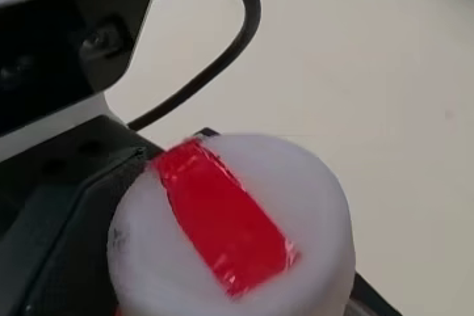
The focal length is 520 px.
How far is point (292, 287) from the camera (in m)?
0.076
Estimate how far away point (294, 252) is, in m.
0.080
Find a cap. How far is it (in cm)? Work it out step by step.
Position in the image: (230, 253)
Edge pixels: (109, 272), (353, 272)
Apparent size = 353 - 109 = 244 px
Physical size ≈ 3.9 cm
Distance = focal length × physical size / apparent size = 520 × 3.9 / 244 = 8.3 cm
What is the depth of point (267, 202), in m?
0.087
